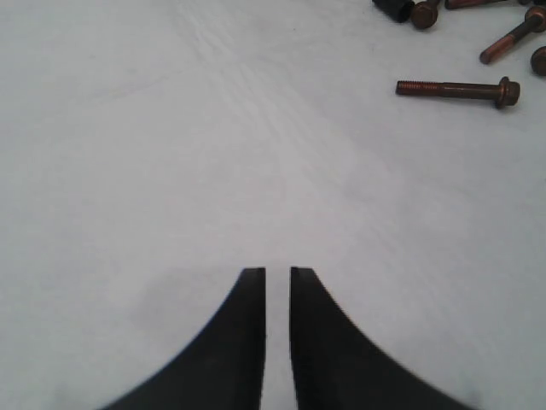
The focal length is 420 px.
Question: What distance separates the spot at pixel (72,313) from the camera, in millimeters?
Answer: approx. 194mm

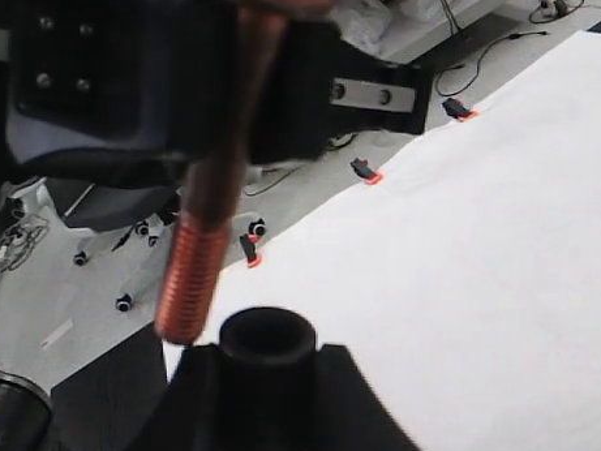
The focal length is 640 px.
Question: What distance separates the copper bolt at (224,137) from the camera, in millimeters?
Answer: approx. 101mm

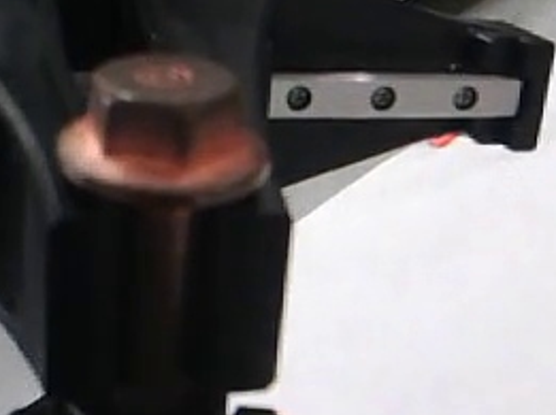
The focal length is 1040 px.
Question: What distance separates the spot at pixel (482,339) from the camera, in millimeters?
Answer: approx. 586mm

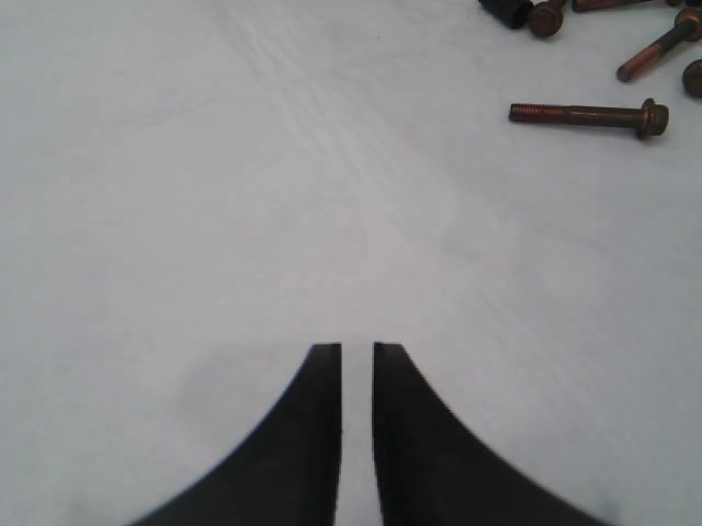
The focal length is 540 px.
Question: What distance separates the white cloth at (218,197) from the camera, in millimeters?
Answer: approx. 250mm

